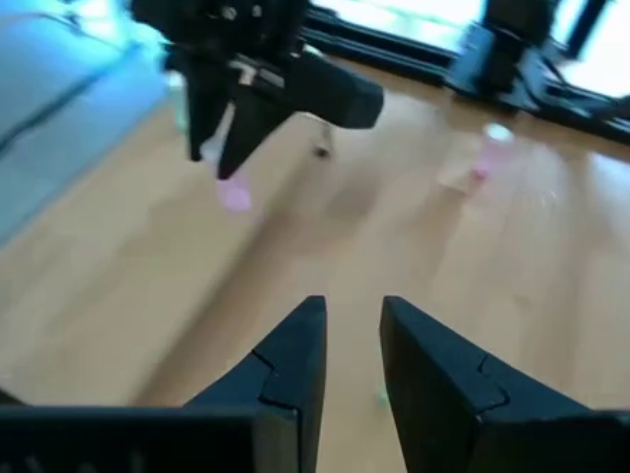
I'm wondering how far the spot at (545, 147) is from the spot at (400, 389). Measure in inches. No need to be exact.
around 24 inches
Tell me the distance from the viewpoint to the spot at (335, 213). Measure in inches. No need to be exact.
around 21 inches
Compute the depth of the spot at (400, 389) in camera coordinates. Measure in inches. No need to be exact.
around 3 inches
